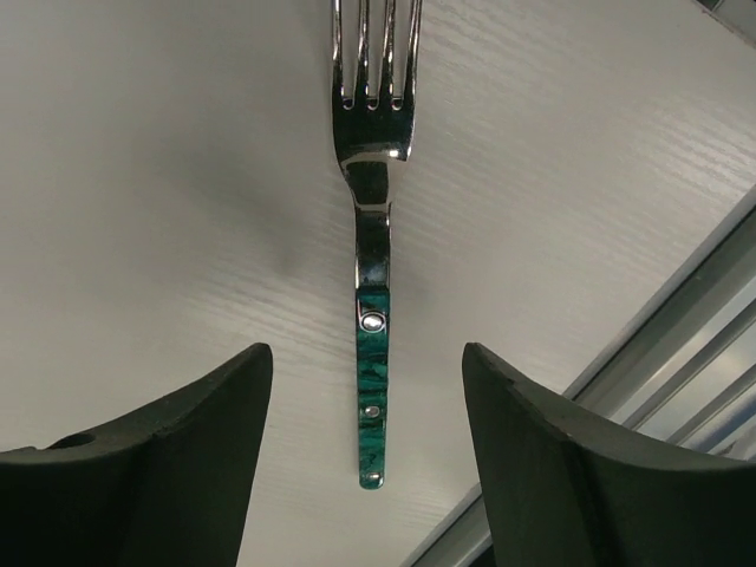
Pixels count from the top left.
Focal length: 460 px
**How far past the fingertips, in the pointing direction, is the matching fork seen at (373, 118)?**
45 mm

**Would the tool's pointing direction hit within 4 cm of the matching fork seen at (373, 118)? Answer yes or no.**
No

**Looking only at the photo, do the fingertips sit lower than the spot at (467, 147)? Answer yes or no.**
Yes

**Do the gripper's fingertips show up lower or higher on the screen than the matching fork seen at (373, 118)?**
Lower

